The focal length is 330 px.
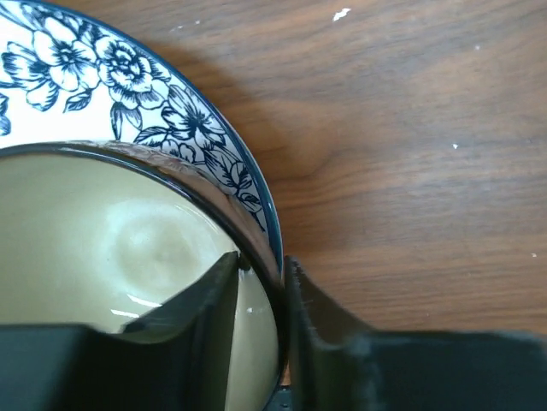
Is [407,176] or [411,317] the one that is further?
[411,317]

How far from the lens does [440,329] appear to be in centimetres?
20.8

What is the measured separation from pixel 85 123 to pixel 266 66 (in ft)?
0.305

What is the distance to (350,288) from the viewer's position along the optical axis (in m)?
0.208

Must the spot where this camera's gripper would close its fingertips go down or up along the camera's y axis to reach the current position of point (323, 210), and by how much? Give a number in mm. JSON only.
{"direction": "up", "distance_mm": 23}

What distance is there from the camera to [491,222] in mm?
184

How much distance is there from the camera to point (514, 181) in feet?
0.578

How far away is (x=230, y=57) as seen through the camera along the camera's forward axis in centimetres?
17.6

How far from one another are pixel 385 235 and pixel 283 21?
0.129 metres

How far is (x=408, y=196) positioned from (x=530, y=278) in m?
0.088

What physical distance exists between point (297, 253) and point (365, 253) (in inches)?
1.60

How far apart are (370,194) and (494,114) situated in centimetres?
7.3

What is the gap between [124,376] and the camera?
0.044 meters

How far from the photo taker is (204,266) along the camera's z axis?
0.172 m

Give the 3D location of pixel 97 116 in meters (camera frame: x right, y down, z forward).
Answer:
(-0.083, -0.042, 0.150)

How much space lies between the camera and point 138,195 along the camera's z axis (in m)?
0.153

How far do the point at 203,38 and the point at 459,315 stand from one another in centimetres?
21.9

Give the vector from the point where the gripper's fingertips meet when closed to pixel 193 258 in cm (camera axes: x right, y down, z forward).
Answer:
(-3.6, 0.1, 2.4)

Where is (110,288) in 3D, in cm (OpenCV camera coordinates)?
(-8.7, 4.1, 17.1)

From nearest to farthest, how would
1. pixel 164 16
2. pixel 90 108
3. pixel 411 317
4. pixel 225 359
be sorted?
pixel 225 359 < pixel 90 108 < pixel 164 16 < pixel 411 317

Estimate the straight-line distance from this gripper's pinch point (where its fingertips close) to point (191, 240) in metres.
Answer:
0.041

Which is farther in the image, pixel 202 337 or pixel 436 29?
pixel 436 29

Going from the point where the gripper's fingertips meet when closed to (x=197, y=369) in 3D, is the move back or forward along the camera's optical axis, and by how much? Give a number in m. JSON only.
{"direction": "back", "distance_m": 0.078}

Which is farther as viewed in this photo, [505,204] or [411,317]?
[411,317]

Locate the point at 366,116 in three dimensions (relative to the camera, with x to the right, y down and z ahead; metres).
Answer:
(0.046, -0.048, 0.176)

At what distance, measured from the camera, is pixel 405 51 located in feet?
0.540

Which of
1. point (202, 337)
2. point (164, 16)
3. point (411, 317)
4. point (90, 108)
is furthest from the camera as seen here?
point (411, 317)
